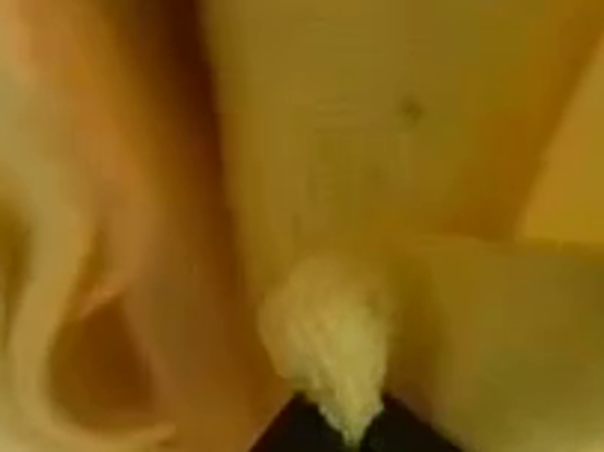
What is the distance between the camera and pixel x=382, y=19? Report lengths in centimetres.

13.4 cm

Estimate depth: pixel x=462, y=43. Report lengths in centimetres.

13.4 cm

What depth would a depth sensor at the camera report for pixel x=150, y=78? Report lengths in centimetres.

14.2 cm

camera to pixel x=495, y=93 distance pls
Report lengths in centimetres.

13.4 cm

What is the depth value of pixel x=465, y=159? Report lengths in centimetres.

13.4 cm

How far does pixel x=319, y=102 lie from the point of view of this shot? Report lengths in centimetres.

13.4 cm

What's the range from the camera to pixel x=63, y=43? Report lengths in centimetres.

14.1 cm

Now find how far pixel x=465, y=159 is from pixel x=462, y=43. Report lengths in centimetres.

1.6 cm

